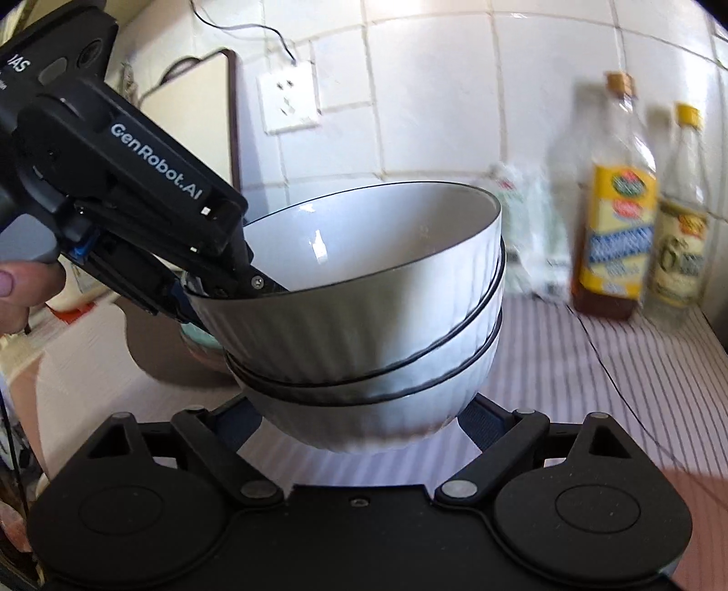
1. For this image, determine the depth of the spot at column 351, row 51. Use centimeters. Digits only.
32.3
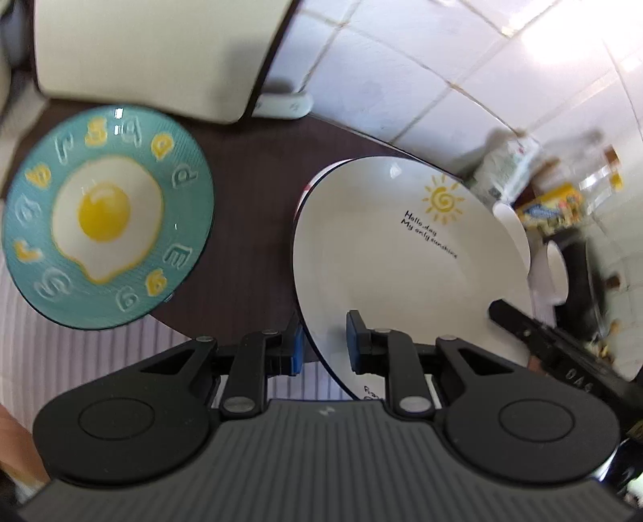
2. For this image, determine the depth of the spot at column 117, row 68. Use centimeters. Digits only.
19.2
